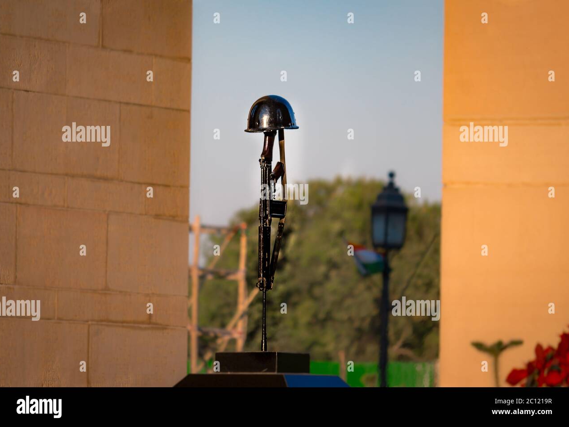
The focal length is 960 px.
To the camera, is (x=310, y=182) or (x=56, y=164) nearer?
(x=56, y=164)

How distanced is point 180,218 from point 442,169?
1.98 meters

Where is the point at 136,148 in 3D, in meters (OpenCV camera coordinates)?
(-0.94, -0.41, 6.14)

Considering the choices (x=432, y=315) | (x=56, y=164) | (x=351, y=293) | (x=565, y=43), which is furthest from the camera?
(x=351, y=293)

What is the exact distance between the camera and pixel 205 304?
140 ft

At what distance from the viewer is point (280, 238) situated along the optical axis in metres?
4.49

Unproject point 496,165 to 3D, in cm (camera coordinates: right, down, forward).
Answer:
(153, -35, 694)

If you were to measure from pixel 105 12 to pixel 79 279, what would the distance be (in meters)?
1.69

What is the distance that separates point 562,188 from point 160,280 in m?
2.93

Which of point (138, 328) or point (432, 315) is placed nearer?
point (138, 328)

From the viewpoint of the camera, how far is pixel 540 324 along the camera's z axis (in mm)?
6715

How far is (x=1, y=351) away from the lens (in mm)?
5414

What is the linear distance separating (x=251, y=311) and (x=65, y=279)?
3544 centimetres

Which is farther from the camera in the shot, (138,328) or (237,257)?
(237,257)

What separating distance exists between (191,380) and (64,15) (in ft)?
9.61

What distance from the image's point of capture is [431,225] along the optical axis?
138 ft

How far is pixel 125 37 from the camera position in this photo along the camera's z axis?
612 centimetres

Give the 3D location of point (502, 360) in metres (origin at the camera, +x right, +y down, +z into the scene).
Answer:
(1.52, 1.03, 6.72)

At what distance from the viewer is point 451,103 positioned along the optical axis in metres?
7.02

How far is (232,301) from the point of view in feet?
140

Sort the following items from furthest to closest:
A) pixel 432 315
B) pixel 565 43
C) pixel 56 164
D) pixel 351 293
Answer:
pixel 351 293 → pixel 432 315 → pixel 565 43 → pixel 56 164

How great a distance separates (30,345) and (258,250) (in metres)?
1.82
